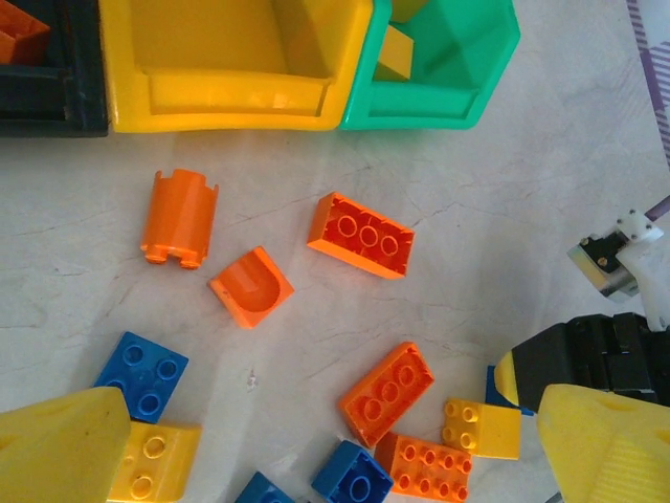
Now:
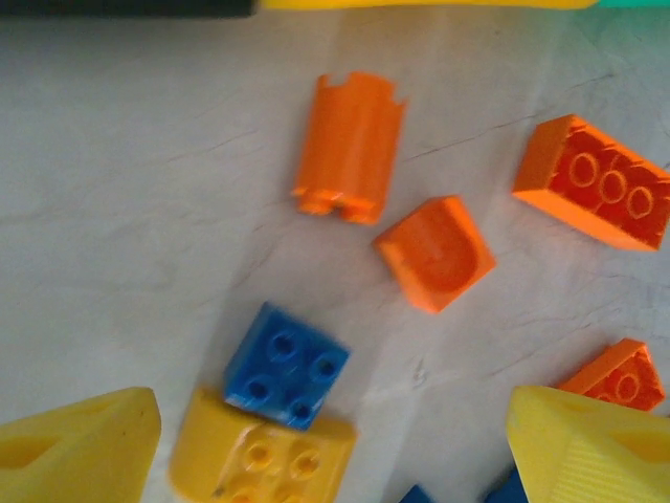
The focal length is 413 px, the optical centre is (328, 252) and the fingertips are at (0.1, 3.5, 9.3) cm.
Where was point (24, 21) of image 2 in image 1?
out of view
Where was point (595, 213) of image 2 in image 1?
[360, 254]
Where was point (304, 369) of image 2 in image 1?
[152, 371]
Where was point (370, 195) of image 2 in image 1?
[197, 247]
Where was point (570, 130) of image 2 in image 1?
[333, 201]
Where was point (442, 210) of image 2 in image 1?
[253, 256]
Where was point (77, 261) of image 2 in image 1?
out of view
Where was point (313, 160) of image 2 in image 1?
[153, 226]
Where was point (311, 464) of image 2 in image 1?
[162, 444]
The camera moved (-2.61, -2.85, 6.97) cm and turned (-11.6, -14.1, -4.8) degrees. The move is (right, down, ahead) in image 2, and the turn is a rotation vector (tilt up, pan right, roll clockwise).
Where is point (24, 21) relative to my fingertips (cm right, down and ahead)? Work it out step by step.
In image 1: out of view, so can't triangulate
Depth ≈ 12.4 cm
Right of the camera ≈ -9.3 cm
Down from the camera ≈ -7.0 cm
From the fingertips = (right, down, depth) - fingertips = (-9.3, -7.0, 12.4) - (0.1, 3.5, 9.3) = (-9.4, -10.5, 3.1) cm
Is that point where the fingertips would close? no
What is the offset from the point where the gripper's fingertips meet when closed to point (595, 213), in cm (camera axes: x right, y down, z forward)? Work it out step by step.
In image 1: (360, 254)
Lens distortion: small
Without the rotation = (360, 254) rotated by (11.6, 14.1, 4.8) degrees = (472, 174)
Shift in x = 472 - 595 = -123 px
Pixels from centre = 472 - 328 = 144 px
Depth = (focal length × move right - pixels from centre × move ahead) / shift = (413 × (-2.61) - 144 × 6.97) / (-123) = (-1077.93 - 1003.68) / (-123) = -2081.61 / (-123) = 16.9 cm
Right of the camera = (x - centre x) × depth / focal length = (595 - 328) × 16.9 / 413 = 10.9 cm
Down from the camera = (y - centre y) × depth / focal length = (213 - 252) × 16.9 / 413 = -1.6 cm
From the fingertips = (right, down, depth) - fingertips = (10.9, -1.6, 16.9) - (0.1, 3.5, 9.3) = (10.8, -5.1, 7.6) cm
Is that point where the fingertips would close? no
